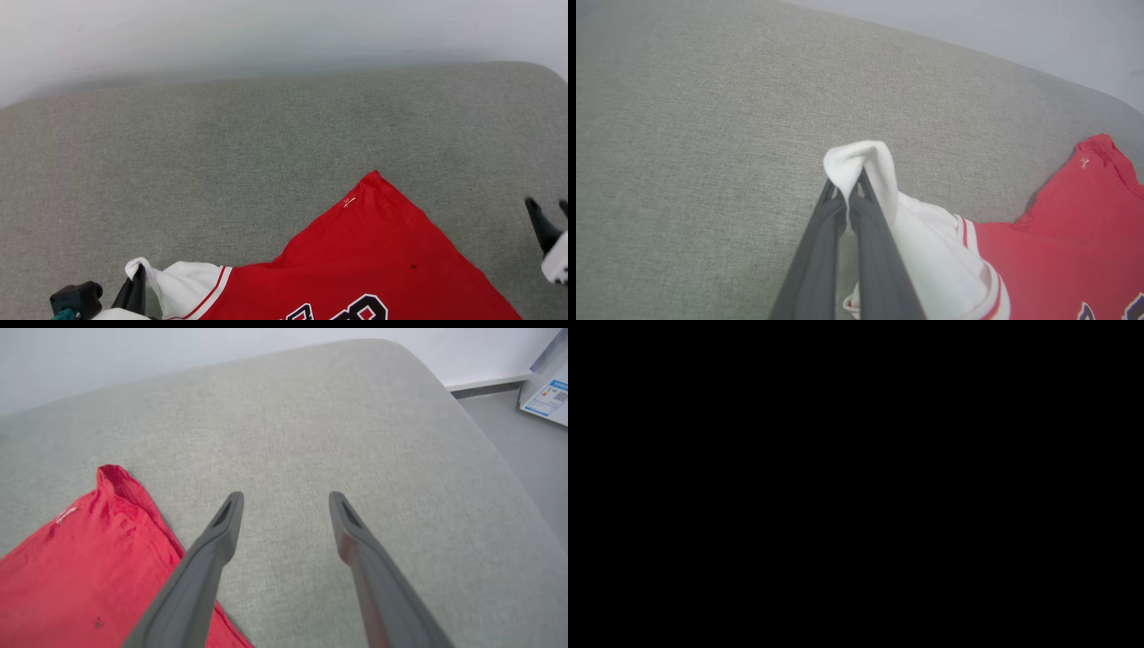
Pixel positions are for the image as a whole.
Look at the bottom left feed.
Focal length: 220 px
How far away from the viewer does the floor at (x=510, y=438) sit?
Roughly 62 cm.
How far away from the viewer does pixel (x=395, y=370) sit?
Roughly 31 cm.
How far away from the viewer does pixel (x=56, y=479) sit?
Roughly 26 cm.
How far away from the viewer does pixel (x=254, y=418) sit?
Roughly 28 cm.
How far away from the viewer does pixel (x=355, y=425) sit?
Roughly 26 cm.
